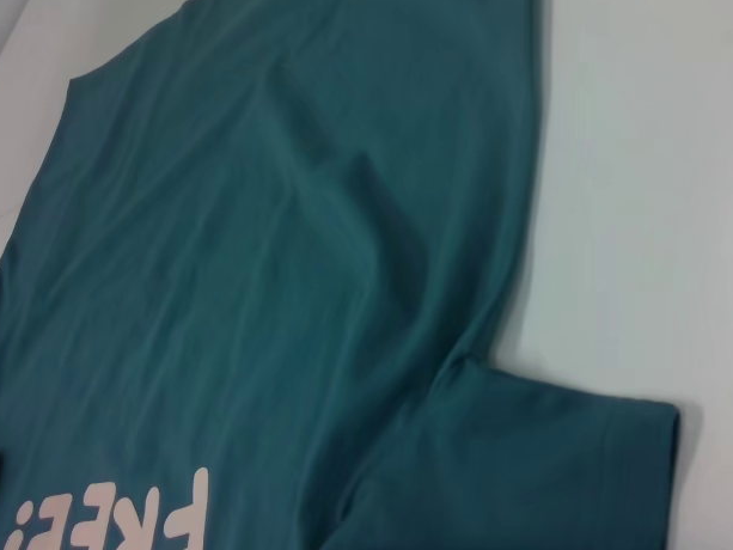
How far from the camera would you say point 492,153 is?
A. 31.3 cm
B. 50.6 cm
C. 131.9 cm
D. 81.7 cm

A

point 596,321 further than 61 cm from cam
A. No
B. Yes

A

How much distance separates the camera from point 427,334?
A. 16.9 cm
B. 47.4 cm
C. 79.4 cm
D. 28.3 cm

D

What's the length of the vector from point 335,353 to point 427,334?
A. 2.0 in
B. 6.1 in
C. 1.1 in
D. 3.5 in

A

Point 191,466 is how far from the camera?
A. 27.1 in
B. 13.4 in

B

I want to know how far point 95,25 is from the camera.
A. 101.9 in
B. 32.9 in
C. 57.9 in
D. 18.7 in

B

